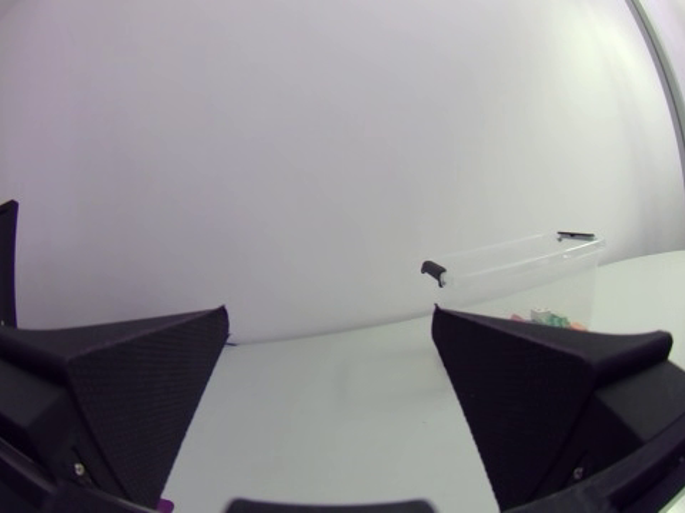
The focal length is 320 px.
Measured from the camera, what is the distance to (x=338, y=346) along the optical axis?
0.703 meters

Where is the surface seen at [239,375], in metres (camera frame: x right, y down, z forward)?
(-0.210, 0.250, 0.614)

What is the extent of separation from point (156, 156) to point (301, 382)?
671 millimetres

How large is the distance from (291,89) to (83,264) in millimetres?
817

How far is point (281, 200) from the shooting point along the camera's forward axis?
75.9 centimetres

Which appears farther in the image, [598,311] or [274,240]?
[274,240]

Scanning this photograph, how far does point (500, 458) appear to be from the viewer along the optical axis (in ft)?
0.222

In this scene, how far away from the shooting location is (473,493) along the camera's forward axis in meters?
0.231

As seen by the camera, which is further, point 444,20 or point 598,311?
point 444,20

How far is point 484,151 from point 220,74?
71.3cm

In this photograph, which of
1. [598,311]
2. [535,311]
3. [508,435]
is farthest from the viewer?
[598,311]

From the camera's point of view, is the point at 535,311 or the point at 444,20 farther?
the point at 444,20

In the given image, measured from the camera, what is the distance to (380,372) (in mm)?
545

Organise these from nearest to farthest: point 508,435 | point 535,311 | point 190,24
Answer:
point 508,435, point 535,311, point 190,24

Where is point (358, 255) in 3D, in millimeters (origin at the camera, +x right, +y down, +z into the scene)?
(40, -2, 788)

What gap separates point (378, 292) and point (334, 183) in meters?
0.290

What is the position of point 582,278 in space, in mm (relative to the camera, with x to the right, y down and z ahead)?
(363, 41, 391)

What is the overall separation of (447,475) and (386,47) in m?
0.862

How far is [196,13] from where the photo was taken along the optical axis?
64.7 centimetres

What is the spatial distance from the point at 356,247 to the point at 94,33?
3.583 ft

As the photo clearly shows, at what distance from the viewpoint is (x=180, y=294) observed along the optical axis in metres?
0.795

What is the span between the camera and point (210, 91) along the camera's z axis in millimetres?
701

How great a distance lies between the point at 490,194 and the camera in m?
0.771
